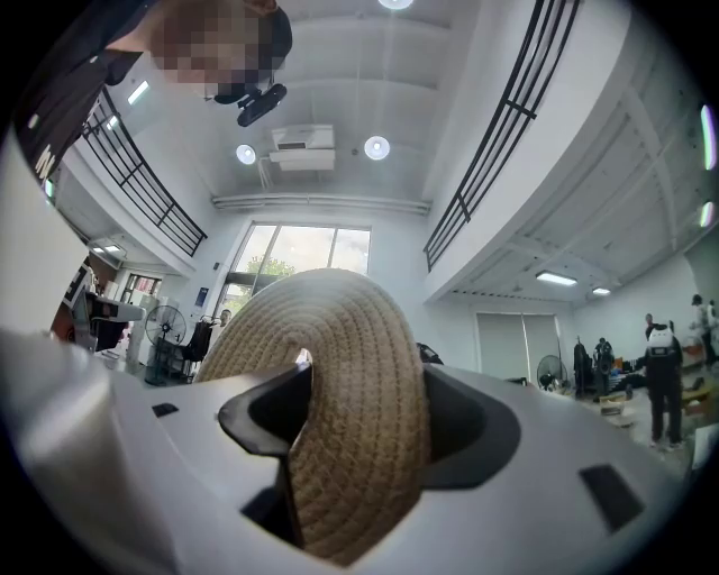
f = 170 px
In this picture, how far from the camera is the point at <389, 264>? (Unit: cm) 359.5
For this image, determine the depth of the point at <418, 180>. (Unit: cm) 414.5
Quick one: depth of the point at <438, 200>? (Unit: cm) 331.5
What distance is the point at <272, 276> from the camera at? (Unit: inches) 140.8
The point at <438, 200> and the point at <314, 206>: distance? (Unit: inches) 120.5
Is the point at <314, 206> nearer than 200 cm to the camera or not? No.
